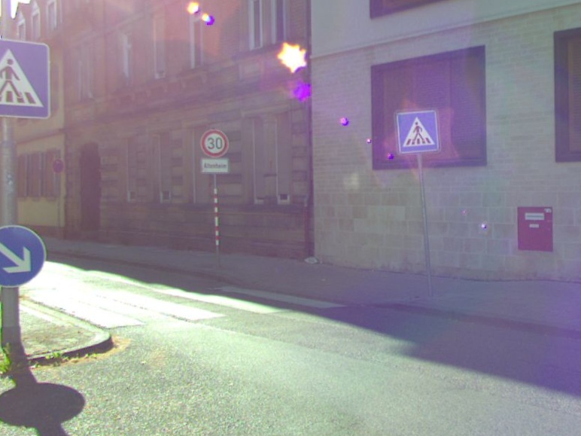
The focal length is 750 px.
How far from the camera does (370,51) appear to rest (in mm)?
15139

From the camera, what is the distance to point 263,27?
18.6 metres

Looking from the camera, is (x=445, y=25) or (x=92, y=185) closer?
(x=445, y=25)

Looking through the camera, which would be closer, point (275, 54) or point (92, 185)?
point (275, 54)

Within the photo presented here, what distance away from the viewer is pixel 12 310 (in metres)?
10.8

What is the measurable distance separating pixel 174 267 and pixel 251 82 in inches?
193

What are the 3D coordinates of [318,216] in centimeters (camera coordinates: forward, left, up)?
(1677, -65, 4)

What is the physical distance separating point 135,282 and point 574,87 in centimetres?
850

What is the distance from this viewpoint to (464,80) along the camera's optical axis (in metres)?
13.4

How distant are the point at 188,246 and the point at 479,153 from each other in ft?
37.3

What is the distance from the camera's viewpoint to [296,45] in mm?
17419

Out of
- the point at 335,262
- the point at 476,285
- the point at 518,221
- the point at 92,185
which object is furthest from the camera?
the point at 92,185

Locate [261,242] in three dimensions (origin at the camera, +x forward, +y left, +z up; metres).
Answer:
(18.95, 0.65, -0.56)

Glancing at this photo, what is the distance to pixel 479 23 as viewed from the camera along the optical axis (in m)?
12.7

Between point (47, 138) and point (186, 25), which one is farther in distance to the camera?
point (47, 138)

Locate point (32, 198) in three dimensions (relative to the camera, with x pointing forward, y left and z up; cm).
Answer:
(3671, 1134, 90)

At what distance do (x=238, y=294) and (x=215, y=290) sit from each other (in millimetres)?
869

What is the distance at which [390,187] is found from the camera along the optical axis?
14.8m

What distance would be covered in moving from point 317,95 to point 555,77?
20.5ft

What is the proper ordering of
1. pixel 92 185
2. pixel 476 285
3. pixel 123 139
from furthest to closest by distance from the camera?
pixel 92 185 > pixel 123 139 > pixel 476 285

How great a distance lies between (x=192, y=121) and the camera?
73.5 feet

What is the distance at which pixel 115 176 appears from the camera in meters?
27.7

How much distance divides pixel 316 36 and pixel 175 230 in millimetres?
8874
